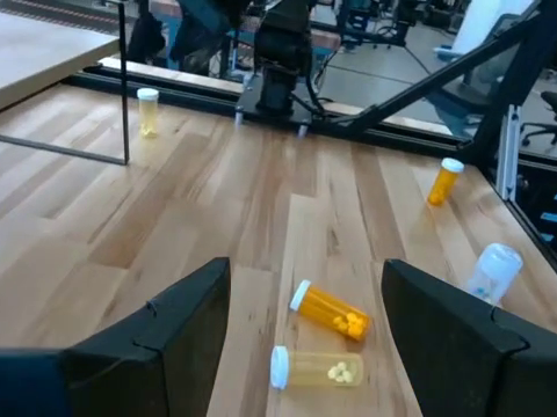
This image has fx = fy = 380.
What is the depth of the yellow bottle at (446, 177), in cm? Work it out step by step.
True span ~ 6.5 cm
Edges: (432, 204), (455, 160)
Span in pixels = sqrt((455 - 432)**2 + (204 - 160)**2) = 50 px
Distance from the camera = focal length * true span / span in pixels = 380 * 6.5 / 50 = 49.4 cm
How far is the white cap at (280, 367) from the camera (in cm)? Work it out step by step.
True span ~ 2.8 cm
Edges: (280, 345), (280, 388)
Span in pixels = 388 - 345 = 43 px
Distance from the camera = focal length * true span / span in pixels = 380 * 2.8 / 43 = 24.7 cm
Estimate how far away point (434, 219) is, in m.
0.476
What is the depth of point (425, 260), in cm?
40.5
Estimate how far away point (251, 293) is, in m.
0.325
